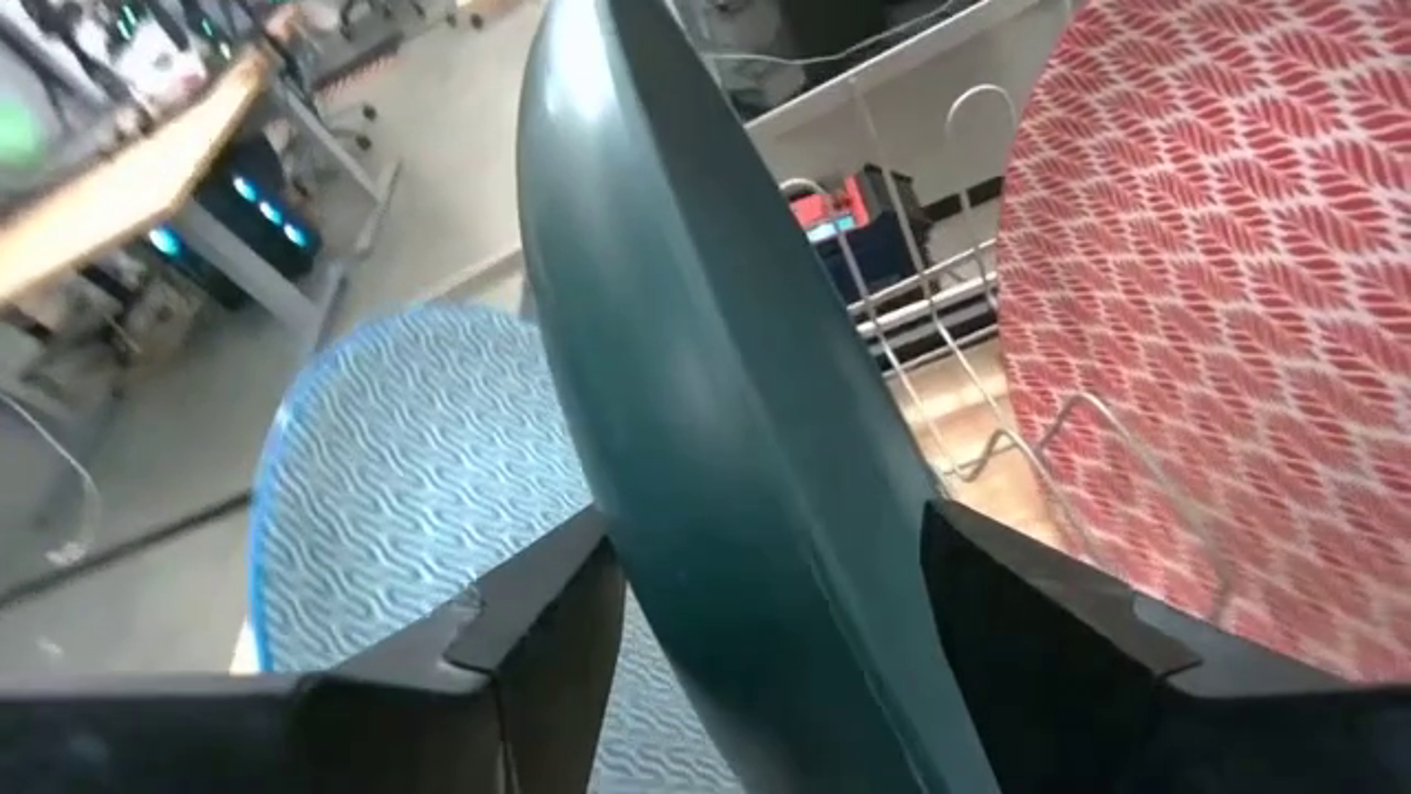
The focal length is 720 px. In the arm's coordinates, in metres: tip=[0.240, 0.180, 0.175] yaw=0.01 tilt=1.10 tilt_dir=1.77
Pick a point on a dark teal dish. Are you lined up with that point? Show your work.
Dark teal dish: pixel (706, 444)
Where the gripper would land if lowered vertically: (778, 528)
Error right in the image ≈ 0.001 m
Error up in the image ≈ -0.007 m (measured in the arm's xy plane; from this camera angle, the point appears above the landing spot)
Image right, in the arm's axes = (cos(yaw), sin(yaw)) = (cos(0.01), sin(0.01)) = (1.000, 0.010)
Image up, in the arm's axes = (-sin(yaw), cos(yaw)) = (-0.010, 1.000)
Move = error right × image right + error up × image up = 0.001 × (1.000, 0.010) + (-0.007) × (-0.010, 1.000) = (0.001, -0.007) m
Target = tip + move = (0.240, 0.180) + (0.001, -0.007) = (0.241, 0.173) m
Length of the move = √(0.001² + (-0.007)²) = 0.007 m
Lined up (within 0.02 m)? 0.007 < 0.02, so yes
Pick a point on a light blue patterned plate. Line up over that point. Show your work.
Light blue patterned plate: pixel (400, 530)
Where the gripper would land if lowered vertically: (778, 528)
Error right in the image ≈ -0.098 m
Error up in the image ≈ 0.032 m
Image right, in the arm's axes = (cos(yaw), sin(yaw)) = (cos(0.01), sin(0.01)) = (1.000, 0.010)
Image up, in the arm's axes = (-sin(yaw), cos(yaw)) = (-0.010, 1.000)
Move = error right × image right + error up × image up = -0.098 × (1.000, 0.010) + 0.032 × (-0.010, 1.000) = (-0.098, 0.031) m
Target = tip + move = (0.240, 0.180) + (-0.098, 0.031) = (0.142, 0.211) m
Length of the move = √((-0.098)² + 0.031²) = 0.103 m
Lined up before the move (within 0.02 m)? 0.103 ≥ 0.02, so no
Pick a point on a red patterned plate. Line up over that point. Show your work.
Red patterned plate: pixel (1213, 312)
Where the gripper would land if lowered vertically: (778, 528)
Error right in the image ≈ 0.105 m
Error up in the image ≈ 0.084 m
Image right, in the arm's axes = (cos(yaw), sin(yaw)) = (cos(0.01), sin(0.01)) = (1.000, 0.010)
Image up, in the arm's axes = (-sin(yaw), cos(yaw)) = (-0.010, 1.000)
Move = error right × image right + error up × image up = 0.105 × (1.000, 0.010) + 0.084 × (-0.010, 1.000) = (0.104, 0.085) m
Target = tip + move = (0.240, 0.180) + (0.104, 0.085) = (0.344, 0.265) m
Length of the move = √(0.104² + 0.085²) = 0.134 m
Lined up before the move (within 0.02 m)? 0.134 ≥ 0.02, so no
